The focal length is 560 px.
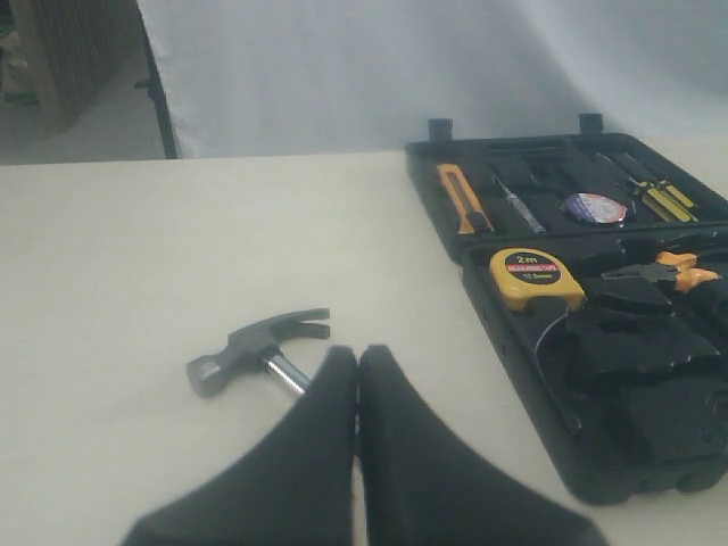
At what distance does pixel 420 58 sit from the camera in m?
0.658

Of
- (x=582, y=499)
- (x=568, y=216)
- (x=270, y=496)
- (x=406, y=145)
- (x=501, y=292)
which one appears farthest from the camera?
(x=406, y=145)

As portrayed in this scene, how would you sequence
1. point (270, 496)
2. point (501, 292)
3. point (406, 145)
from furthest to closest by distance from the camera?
point (406, 145) → point (501, 292) → point (270, 496)

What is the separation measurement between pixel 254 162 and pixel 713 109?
0.591 m

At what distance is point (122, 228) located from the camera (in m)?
0.512

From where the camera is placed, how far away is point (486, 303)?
15.95 inches

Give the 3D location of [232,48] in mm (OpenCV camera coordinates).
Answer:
(-146, -225, 636)

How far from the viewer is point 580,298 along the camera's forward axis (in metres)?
0.396

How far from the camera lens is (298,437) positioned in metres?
0.079

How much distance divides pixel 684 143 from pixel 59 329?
0.715 metres

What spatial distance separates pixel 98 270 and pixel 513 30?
1.669 feet

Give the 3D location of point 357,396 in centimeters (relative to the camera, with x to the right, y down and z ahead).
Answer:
(-0.1, 2.6, 9.7)

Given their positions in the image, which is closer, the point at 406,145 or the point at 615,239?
the point at 615,239

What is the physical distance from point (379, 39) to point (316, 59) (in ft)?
0.248

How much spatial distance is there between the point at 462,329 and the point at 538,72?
0.397 metres

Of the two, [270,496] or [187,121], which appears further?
[187,121]

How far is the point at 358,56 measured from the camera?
65.1 centimetres

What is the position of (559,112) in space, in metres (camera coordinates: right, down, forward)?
(0.245, -0.169, 0.700)

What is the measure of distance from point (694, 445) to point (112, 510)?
0.310 m

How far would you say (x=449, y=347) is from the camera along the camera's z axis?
40.3 centimetres

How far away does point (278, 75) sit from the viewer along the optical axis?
66.0cm

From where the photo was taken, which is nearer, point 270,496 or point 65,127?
point 270,496

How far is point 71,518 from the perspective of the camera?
0.966ft
